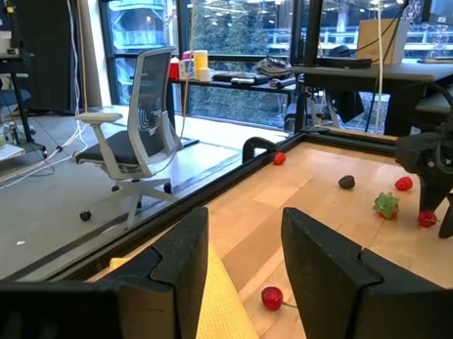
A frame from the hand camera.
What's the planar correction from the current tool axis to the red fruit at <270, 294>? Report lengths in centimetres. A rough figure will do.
Right 4 cm, down 17 cm
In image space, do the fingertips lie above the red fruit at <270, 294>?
Yes
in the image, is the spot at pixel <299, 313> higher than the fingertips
No
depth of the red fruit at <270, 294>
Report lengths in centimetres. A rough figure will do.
31 cm
